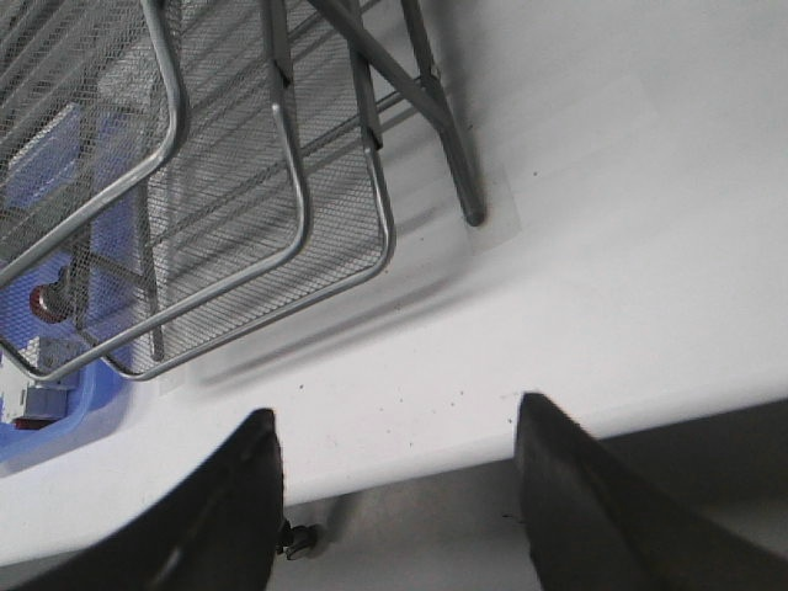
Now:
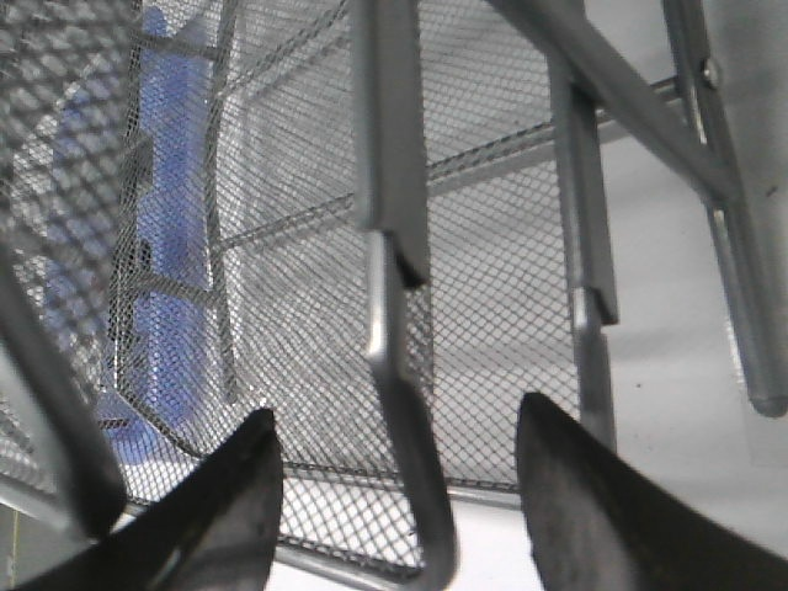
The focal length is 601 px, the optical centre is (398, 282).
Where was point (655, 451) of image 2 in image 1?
[432, 269]
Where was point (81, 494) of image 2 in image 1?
moved
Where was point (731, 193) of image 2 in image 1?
[453, 133]
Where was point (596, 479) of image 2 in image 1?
on the gripper
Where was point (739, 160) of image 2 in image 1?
[455, 117]
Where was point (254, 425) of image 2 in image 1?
on the gripper
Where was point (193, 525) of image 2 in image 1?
on the gripper
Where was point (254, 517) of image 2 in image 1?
on the gripper
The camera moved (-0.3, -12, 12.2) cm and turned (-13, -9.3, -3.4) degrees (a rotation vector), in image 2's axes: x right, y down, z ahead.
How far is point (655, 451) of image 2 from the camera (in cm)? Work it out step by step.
In image 1: (432, 269)
Lens distortion: small
Corrected for the turn = (432, 269) rotated by (13, 9.3, 3.4) degrees = (540, 133)
Shift in y = 133 − 451 = -318 px
Pixels from centre = 133 − 282 = -149 px
Depth = (focal length × move down − pixels from centre × move ahead) ÷ shift = (601 × (-12) − (-149) × 12.2) ÷ (-318) = (-7212 − (-1817.8)) ÷ (-318) = -5394.2 ÷ (-318) = 17.0 cm
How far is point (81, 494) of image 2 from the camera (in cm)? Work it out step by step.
In image 1: it moved, so can't triangulate
Estimated depth ≈ 8.1 cm
